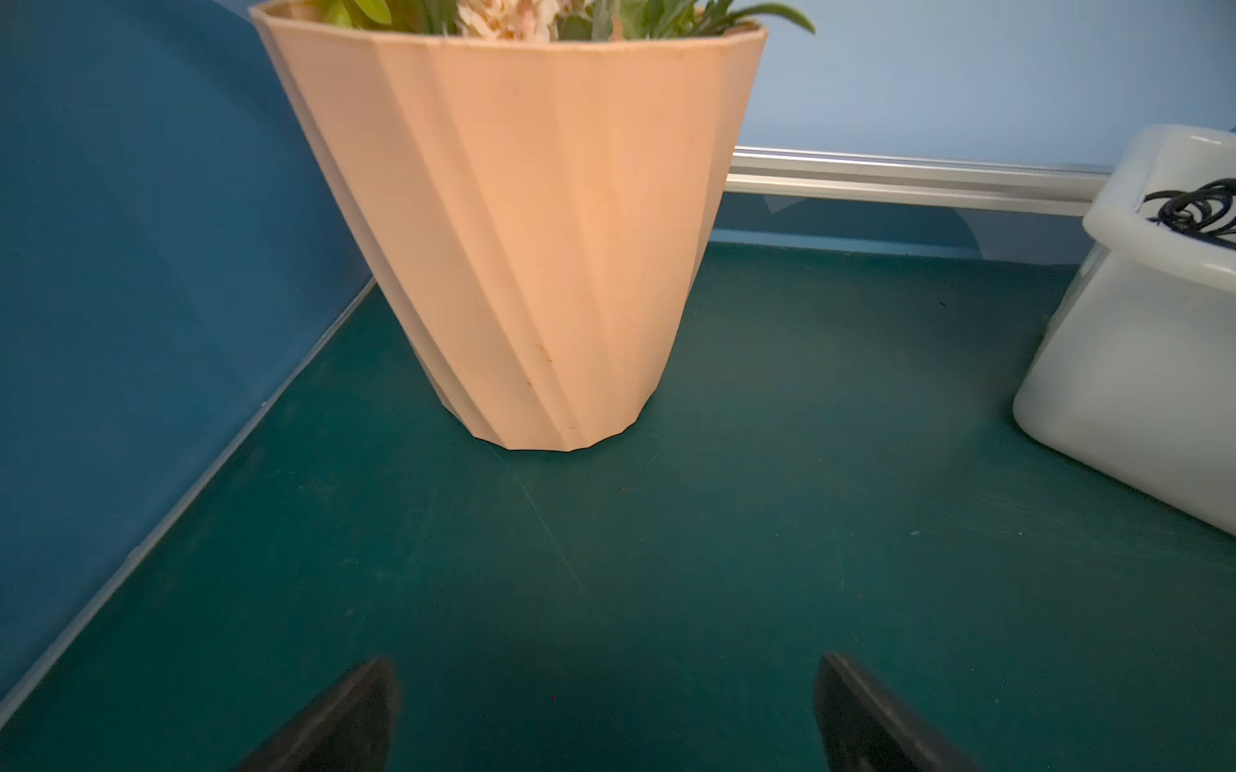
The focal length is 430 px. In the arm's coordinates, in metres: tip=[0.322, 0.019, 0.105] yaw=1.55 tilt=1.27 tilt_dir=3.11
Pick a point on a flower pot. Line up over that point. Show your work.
Flower pot: pixel (525, 170)
Spot straight below the gripper: (602, 755)
Error right in the image ≈ -0.026 m
Error up in the image ≈ 0.101 m
Image right, in the arm's axes = (cos(yaw), sin(yaw)) = (cos(1.55), sin(1.55)) = (0.021, 1.000)
Image up, in the arm's axes = (-sin(yaw), cos(yaw)) = (-1.000, 0.021)
Move = error right × image right + error up × image up = -0.026 × (0.021, 1.000) + 0.101 × (-1.000, 0.021) = (-0.102, -0.024) m
Goal = tip + move = (0.322, 0.019) + (-0.102, -0.024) = (0.220, -0.005) m
Distance to move = √((-0.102)² + (-0.024)²) = 0.105 m
Lined up before the move (within 0.02 m)? 0.105 ≥ 0.02, so no
